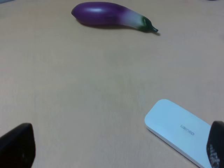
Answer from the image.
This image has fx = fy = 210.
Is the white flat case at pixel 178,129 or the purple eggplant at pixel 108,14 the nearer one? The white flat case
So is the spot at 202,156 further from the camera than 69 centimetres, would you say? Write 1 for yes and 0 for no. 0
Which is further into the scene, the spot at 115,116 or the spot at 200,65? The spot at 200,65
